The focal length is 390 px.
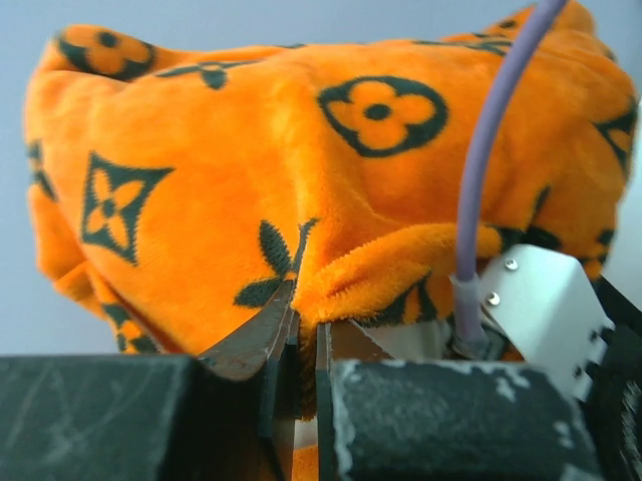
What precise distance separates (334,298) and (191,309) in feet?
0.181

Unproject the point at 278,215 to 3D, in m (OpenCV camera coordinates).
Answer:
(-0.015, -0.008, 0.133)

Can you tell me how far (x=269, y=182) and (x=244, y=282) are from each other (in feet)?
0.116

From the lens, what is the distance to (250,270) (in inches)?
5.15

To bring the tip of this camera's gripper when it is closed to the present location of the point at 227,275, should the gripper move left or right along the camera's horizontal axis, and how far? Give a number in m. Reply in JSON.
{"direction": "left", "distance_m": 0.027}

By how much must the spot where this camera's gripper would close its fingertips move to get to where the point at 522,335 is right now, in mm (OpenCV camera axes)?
(85, 22, 6)

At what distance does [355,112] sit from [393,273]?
0.200ft

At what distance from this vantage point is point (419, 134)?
0.141 meters

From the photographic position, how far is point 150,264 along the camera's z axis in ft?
0.446

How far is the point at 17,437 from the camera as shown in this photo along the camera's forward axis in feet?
0.099

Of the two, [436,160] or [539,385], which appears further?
[436,160]

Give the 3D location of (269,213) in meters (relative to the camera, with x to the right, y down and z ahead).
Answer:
(-0.018, -0.009, 0.134)

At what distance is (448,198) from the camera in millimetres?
146

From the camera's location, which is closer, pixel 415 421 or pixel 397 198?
pixel 415 421

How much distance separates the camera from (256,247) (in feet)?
0.434

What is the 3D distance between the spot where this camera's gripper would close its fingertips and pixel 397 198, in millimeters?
45

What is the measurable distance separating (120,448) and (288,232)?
0.103 metres

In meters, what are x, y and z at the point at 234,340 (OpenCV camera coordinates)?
(-0.020, 0.022, 0.087)

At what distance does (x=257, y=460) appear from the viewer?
62mm

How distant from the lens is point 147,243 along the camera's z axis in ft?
0.445

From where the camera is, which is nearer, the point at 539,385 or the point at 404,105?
the point at 539,385

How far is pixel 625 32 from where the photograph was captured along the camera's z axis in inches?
24.83
